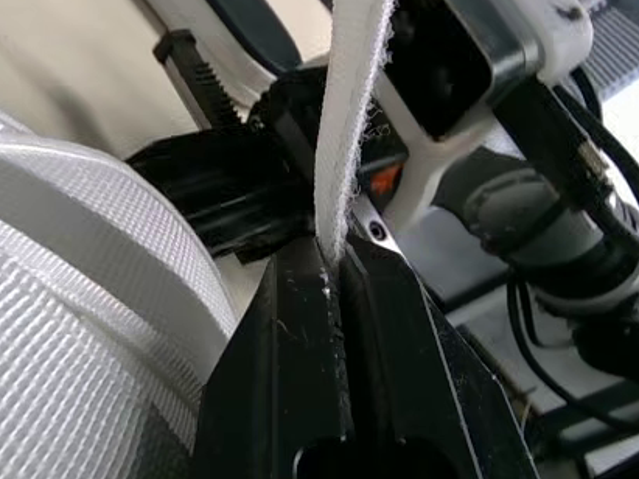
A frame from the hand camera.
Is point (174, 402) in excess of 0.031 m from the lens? Yes
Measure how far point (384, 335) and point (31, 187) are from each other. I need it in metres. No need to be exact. 0.06 m
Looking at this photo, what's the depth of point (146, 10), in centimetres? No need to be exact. 29 cm
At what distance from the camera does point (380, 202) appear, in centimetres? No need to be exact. 18 cm
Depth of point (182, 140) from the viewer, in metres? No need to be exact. 0.15 m
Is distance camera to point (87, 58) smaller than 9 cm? No
